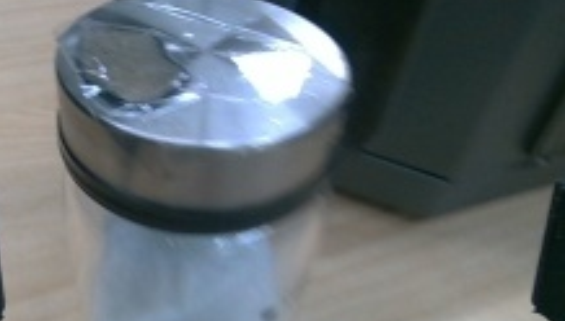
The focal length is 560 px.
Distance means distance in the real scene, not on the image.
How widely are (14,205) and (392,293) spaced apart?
12.8cm

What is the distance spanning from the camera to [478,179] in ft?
0.638

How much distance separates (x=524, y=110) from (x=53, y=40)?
0.209 meters

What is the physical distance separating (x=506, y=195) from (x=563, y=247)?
0.130 m

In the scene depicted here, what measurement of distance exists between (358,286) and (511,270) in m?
0.055

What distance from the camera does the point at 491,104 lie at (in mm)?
168

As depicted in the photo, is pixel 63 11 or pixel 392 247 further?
pixel 63 11

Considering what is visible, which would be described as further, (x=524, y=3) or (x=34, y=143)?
(x=34, y=143)

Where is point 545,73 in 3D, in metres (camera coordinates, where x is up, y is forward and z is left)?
(0.024, 0.170, -0.073)

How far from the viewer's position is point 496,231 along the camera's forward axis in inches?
8.38

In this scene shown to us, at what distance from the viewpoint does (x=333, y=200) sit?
0.689 ft

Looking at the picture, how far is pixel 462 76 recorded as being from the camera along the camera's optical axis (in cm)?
16.4

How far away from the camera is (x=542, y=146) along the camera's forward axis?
192 mm

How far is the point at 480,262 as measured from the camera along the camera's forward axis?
0.655 feet

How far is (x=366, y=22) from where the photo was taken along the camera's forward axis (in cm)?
15.7

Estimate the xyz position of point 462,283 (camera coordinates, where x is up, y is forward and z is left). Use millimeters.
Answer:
(-40, 191, -58)

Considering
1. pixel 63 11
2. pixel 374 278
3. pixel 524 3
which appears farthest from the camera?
pixel 63 11

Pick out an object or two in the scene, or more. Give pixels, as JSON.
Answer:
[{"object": "white jar", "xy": [195, 286]}]
